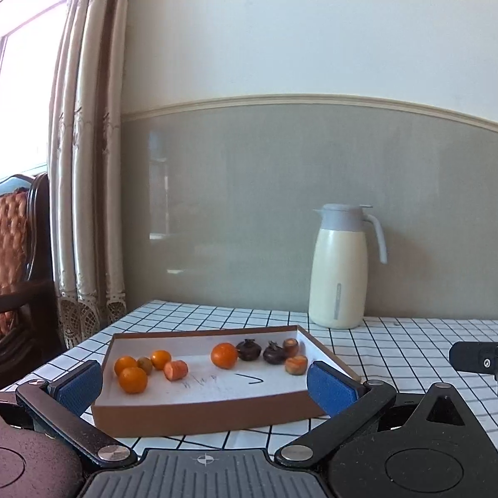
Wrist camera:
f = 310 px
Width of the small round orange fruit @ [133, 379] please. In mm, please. 40
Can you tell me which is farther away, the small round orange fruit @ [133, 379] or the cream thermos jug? cream thermos jug
